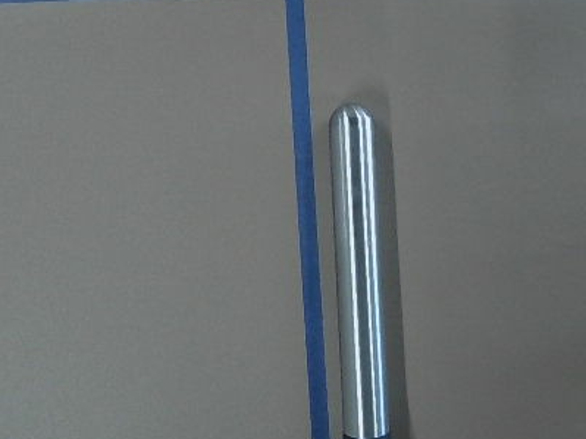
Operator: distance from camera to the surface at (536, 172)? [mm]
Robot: 374 millimeters or so.
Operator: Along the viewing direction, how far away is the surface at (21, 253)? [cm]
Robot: Roughly 37.0 centimeters.
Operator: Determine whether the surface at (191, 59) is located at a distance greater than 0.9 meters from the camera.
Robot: no
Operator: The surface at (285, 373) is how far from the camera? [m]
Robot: The depth is 0.379 meters.
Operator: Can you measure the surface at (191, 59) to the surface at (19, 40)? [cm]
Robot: Roughly 8.9 centimeters in a straight line.
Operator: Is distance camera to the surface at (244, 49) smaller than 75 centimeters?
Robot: yes
